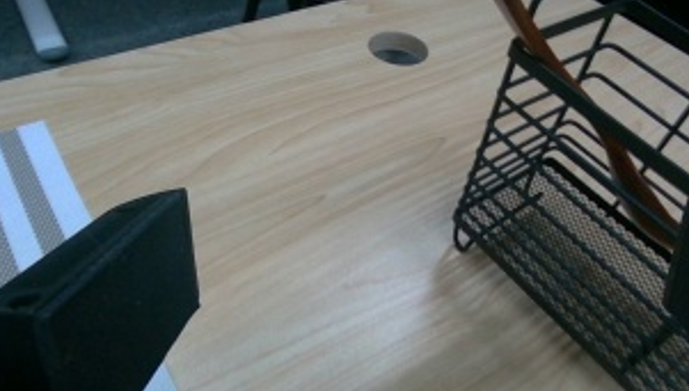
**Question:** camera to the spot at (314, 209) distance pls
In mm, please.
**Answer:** about 287 mm

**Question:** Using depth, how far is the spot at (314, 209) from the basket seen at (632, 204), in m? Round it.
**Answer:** about 0.16 m

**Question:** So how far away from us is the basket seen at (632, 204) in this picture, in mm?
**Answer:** about 198 mm

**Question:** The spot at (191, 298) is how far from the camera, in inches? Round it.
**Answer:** about 4 in

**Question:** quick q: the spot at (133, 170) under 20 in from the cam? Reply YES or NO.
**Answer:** YES

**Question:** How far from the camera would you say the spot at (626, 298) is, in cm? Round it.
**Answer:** about 26 cm

